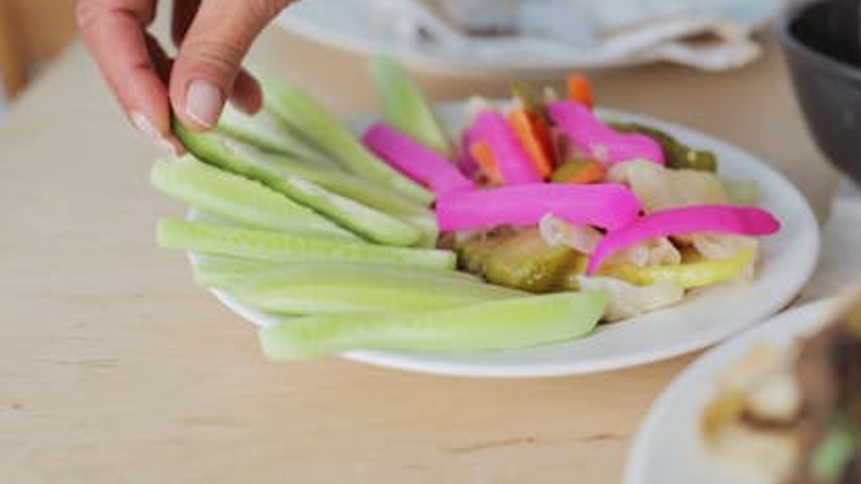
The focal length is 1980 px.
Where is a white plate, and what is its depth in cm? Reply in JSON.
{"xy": [656, 325], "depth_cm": 68.5}
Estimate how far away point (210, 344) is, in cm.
71.0
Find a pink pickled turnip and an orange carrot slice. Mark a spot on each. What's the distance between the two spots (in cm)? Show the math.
Pink pickled turnip: at (537, 206), depth ≈ 72.5 cm
Orange carrot slice: at (533, 139), depth ≈ 77.3 cm
Offset across the image ≈ 2.6 cm
Depth offset = 77.3 − 72.5 = 4.8 cm
Total distance = √(offset across the image² + depth offset²) = √(2.6² + 4.8²) = 5.5 cm
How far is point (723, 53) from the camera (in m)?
0.955
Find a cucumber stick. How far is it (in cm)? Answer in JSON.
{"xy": [440, 325], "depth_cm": 65.8}
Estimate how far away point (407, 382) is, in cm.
68.8
